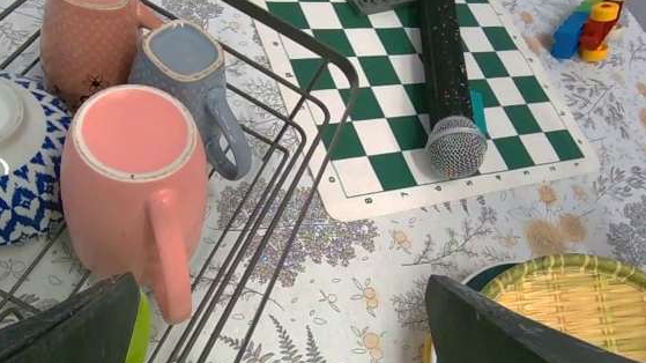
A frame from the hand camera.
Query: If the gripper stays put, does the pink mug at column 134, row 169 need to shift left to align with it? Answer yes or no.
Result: No.
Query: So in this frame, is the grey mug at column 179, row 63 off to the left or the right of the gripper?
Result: left
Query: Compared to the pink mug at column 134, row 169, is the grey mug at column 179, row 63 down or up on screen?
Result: up
